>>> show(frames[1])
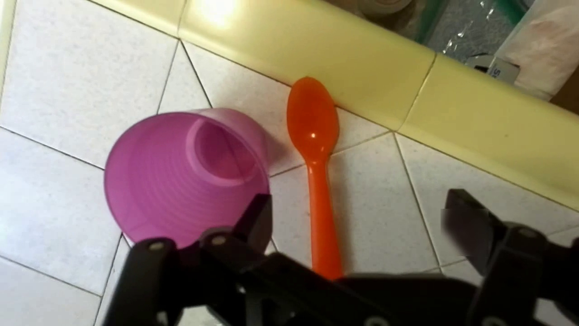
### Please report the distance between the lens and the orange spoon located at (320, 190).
About 22.7cm.

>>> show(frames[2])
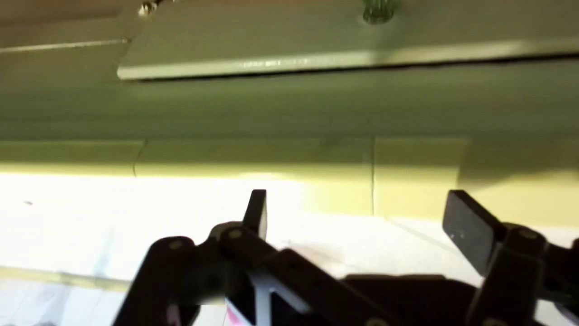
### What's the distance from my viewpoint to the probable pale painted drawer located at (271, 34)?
About 26.6cm.

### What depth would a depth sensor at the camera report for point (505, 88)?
About 20.5cm.

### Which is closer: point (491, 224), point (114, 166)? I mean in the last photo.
Point (491, 224).

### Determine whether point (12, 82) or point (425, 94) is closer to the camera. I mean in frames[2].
Point (425, 94).

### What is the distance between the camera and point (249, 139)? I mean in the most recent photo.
About 21.2cm.

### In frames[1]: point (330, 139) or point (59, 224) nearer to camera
Point (330, 139).

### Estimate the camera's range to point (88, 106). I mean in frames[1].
About 23.3cm.

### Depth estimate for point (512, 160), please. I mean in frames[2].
About 16.8cm.

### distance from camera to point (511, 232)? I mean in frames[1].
About 11.6cm.

